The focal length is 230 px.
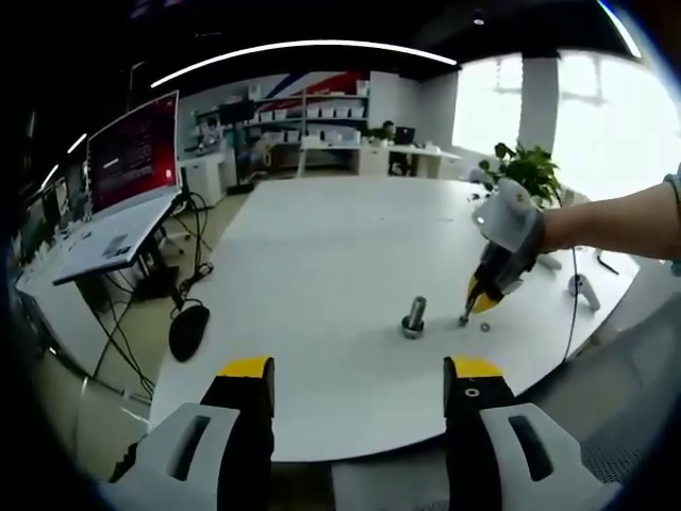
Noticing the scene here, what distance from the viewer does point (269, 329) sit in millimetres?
332

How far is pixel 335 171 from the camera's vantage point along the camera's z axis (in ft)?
13.914

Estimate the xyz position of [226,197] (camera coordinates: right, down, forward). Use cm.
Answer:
(-217.0, -104.8, 327.1)

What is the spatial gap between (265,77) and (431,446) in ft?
20.643

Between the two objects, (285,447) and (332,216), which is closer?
(285,447)

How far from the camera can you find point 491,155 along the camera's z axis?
2836mm

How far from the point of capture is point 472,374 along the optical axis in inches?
3.17

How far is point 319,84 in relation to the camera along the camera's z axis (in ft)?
13.713

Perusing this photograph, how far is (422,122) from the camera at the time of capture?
4731 millimetres

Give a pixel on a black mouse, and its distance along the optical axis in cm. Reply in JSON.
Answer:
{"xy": [188, 330], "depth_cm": 28.4}

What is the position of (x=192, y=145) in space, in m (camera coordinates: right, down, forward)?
(-3.960, -2.782, 3.904)

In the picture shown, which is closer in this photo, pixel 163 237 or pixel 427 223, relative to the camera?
pixel 427 223

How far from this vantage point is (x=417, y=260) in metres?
0.512

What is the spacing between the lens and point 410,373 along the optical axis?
0.913 ft

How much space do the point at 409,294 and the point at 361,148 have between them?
9.528 ft

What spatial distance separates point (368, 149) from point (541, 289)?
2.927 metres

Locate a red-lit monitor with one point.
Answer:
[133, 154]

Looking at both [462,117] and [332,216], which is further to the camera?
[462,117]

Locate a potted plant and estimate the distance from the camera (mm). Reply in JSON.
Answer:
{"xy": [524, 168], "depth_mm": 724}

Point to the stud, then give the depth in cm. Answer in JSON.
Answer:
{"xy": [414, 316], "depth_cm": 31.4}

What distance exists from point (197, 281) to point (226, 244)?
16.0cm
